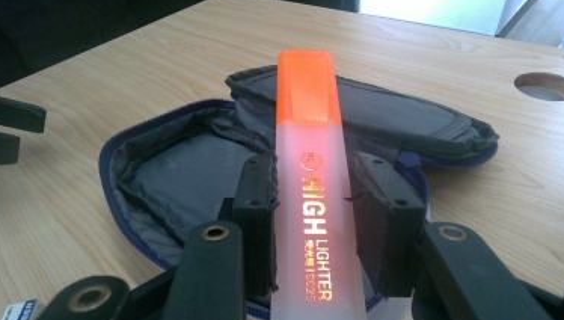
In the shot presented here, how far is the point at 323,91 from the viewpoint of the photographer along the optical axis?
12.7 centimetres

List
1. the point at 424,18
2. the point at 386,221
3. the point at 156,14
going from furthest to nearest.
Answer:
the point at 424,18 > the point at 156,14 > the point at 386,221

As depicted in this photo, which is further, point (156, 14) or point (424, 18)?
point (424, 18)

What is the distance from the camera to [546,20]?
5.633 feet

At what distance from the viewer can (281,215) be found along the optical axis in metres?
0.09

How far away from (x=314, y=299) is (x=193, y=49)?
17.26 inches

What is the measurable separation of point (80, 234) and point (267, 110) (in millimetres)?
168

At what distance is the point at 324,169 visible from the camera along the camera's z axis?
98mm

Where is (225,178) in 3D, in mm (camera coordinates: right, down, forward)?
(-43, 14, 249)

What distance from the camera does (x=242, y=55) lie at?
1.381 ft

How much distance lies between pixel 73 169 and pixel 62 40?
103.0 centimetres

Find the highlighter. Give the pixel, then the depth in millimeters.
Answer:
(312, 177), 96 millimeters

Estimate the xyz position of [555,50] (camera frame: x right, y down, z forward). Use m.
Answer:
(0.289, -0.115, 0.340)

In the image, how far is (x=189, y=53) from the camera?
0.44 meters

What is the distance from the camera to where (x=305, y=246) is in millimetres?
85

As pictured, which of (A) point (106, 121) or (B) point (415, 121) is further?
(A) point (106, 121)

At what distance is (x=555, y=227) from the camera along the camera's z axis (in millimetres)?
194

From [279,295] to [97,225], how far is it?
0.21 metres
